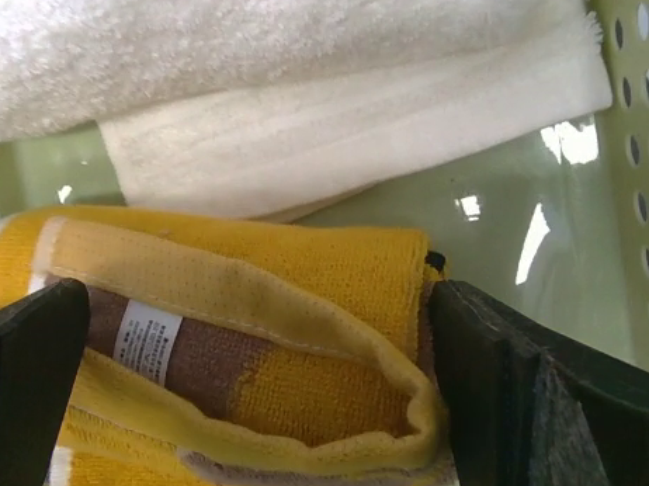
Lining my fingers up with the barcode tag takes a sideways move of 0.9 inches to the left.
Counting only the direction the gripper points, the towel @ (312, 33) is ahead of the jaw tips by 1.8 inches.
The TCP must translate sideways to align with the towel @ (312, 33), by 0.6 inches to the right.
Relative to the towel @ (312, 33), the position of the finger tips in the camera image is lower.
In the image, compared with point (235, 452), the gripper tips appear higher.
